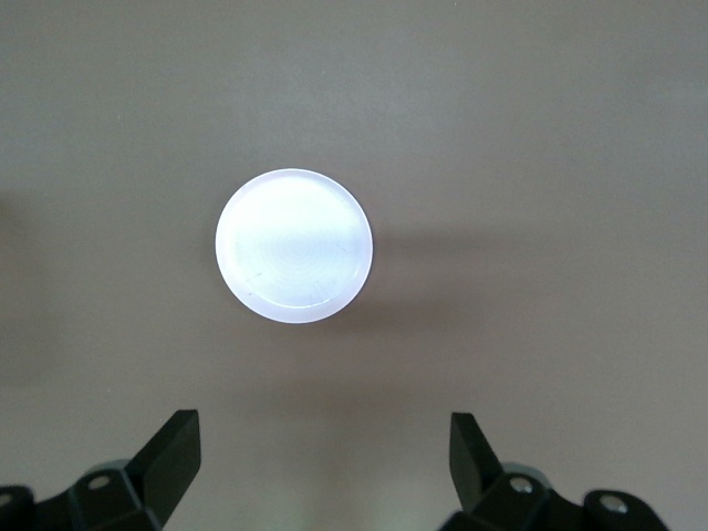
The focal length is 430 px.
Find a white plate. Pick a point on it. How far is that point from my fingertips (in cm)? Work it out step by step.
Where the fingertips would meet: at (328, 423), depth ≈ 16.4 cm
White plate: at (293, 232), depth ≈ 51.8 cm
Forward = object depth − fingertip depth = 51.8 − 16.4 = 35.4 cm
Right of the fingertips ≈ -6.5 cm
Down from the fingertips ≈ -10.1 cm
Straight-line distance = √(forward² + right² + down²) = √(35.4² + (-6.5)² + (-10.1)²) = 37.4 cm
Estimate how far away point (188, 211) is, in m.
0.51
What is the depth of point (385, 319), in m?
0.54
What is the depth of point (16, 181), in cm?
50.5
